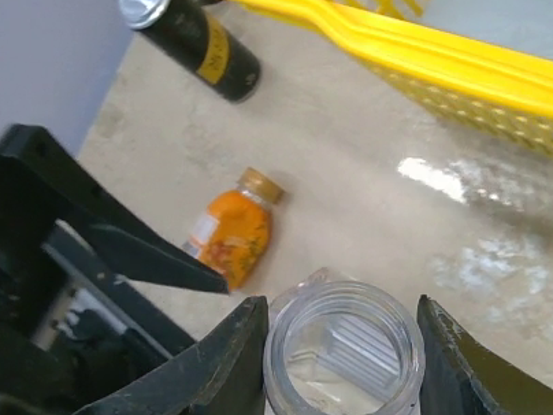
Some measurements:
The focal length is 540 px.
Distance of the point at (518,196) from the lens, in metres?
0.406 metres
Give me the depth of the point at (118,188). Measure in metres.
0.692 metres
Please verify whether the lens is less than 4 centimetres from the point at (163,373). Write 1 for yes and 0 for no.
0
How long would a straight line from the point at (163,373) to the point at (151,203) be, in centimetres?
57.1 centimetres
